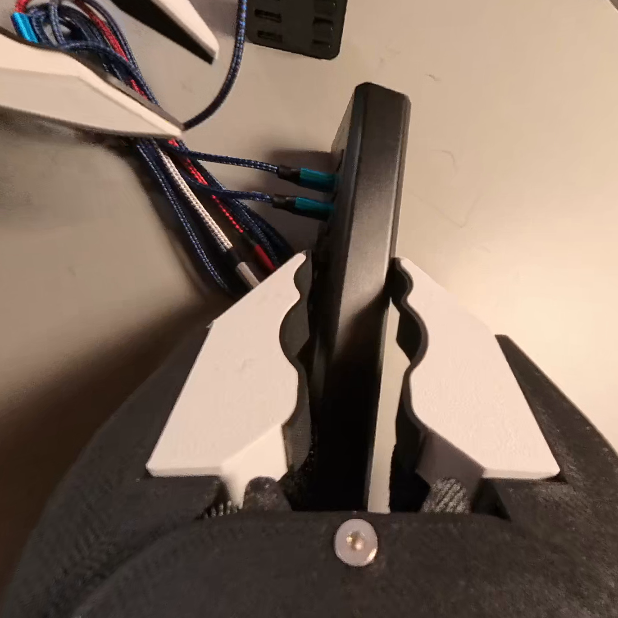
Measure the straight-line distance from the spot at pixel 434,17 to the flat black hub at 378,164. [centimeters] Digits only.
15.3
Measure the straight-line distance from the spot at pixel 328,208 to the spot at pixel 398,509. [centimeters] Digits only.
13.4
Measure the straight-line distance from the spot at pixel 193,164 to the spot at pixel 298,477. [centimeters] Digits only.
14.0
